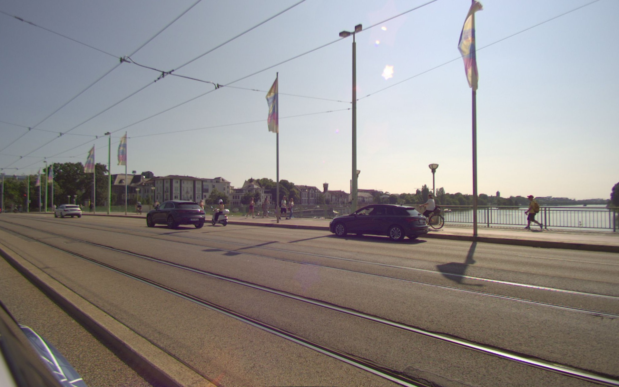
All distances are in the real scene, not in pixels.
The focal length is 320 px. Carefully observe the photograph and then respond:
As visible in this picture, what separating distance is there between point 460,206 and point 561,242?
7090 millimetres

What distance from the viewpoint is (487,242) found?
41.4 ft

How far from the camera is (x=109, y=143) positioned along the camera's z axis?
43.2m

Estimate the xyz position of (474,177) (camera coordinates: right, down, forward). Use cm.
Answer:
(711, -60, 1349)

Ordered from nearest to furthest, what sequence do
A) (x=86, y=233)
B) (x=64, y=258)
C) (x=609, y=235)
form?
(x=64, y=258) < (x=609, y=235) < (x=86, y=233)

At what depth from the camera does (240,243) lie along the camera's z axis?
1098 cm

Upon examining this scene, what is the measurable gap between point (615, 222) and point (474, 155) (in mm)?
7118

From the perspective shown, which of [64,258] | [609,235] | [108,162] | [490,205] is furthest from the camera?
[108,162]

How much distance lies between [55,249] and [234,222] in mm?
11522

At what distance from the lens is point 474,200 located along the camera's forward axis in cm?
1350

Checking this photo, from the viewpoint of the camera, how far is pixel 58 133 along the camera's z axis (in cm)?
1798

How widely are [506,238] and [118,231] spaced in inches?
677

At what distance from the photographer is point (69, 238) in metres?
12.9

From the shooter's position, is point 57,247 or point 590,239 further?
point 590,239

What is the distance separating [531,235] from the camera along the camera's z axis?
12.7m

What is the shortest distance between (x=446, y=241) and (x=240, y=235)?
344 inches

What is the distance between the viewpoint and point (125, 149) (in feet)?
129

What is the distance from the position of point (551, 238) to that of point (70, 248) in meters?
16.4

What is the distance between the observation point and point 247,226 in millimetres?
21581

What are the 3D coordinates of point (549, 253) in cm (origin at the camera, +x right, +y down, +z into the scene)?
(714, 173, 938)

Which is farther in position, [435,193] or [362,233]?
[435,193]

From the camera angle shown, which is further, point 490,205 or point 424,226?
point 490,205

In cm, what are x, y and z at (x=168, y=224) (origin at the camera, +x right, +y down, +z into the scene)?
(-783, 178, 1846)
